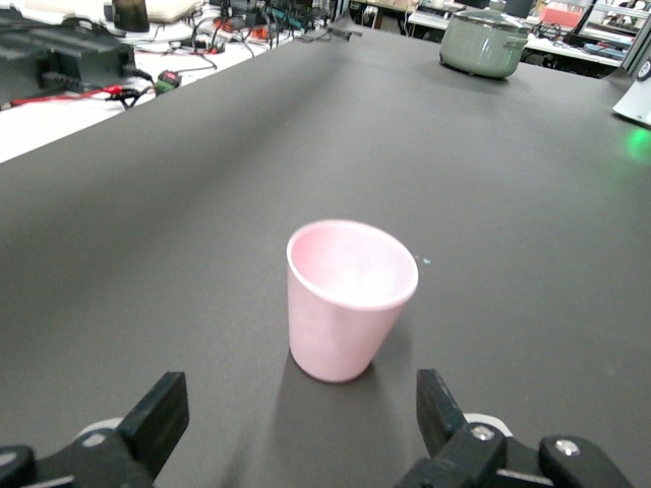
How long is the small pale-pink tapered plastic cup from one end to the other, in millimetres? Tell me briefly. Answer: 98 mm end to end.
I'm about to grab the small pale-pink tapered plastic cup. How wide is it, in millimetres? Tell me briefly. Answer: Around 67 mm, I'd say.
